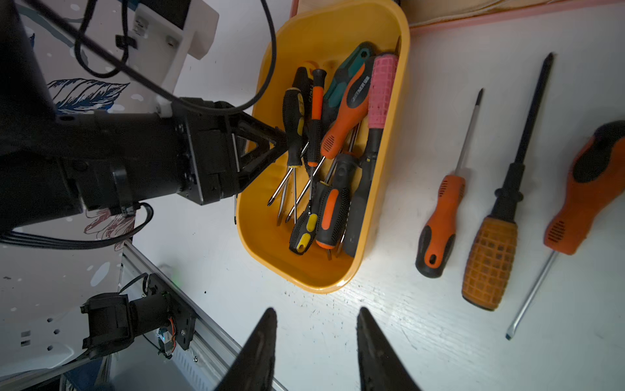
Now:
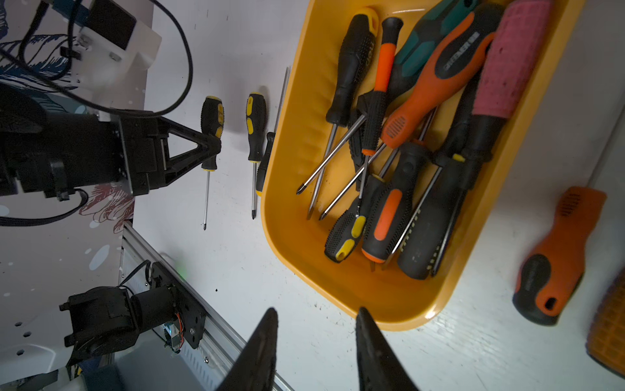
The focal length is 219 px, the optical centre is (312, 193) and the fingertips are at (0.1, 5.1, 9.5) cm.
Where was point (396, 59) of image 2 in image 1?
[324, 97]
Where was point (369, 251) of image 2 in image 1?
[321, 240]
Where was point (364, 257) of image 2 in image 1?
[318, 246]
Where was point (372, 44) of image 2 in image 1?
[311, 86]
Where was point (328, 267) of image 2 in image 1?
[294, 259]
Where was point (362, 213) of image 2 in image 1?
[313, 212]
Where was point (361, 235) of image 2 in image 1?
[315, 229]
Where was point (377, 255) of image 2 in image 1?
[326, 242]
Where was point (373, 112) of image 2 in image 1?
[313, 135]
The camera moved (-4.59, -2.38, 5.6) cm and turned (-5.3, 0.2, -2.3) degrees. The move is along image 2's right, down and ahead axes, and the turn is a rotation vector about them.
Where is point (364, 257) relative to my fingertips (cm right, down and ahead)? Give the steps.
Match in image 1: (318, 246)
Lens distortion: small
With the camera's turn undone = (318, 246) rotated by (5.3, -0.2, 2.3) degrees = (315, 225)
Disparity in x = 315 - 364 = -49 px
Pixels from centre = 315 - 312 = 3 px
Depth = (focal length * move right - pixels from centre * move ahead) / disparity = (219 * (-4.59) - 3 * 5.6) / (-49) = (-1005.21 - 16.8) / (-49) = -1022.01 / (-49) = 20.9 cm
Right of the camera ~ 5.0 cm
Down from the camera ~ 5.7 cm
From the fingertips = (right, down, depth) - fingertips = (5.0, 5.7, 20.9) - (0.1, 5.1, 9.5) = (4.9, 0.6, 11.4) cm
If I closed now, would that point be between the fingertips? no
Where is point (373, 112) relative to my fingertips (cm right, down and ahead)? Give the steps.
Match in image 1: (313, 135)
Lens distortion: small
With the camera's turn undone = (313, 135) rotated by (5.3, -0.2, 2.3) degrees = (315, 113)
Disparity in x = 315 - 373 = -58 px
Pixels from centre = 315 - 312 = 3 px
Depth = (focal length * move right - pixels from centre * move ahead) / disparity = (219 * (-4.59) - 3 * 5.6) / (-58) = (-1005.21 - 16.8) / (-58) = -1022.01 / (-58) = 17.6 cm
Right of the camera ~ 4.9 cm
Down from the camera ~ -6.0 cm
From the fingertips = (right, down, depth) - fingertips = (4.9, -6.0, 17.6) - (0.1, 5.1, 9.5) = (4.8, -11.1, 8.1) cm
If I closed now, would that point be between the fingertips? no
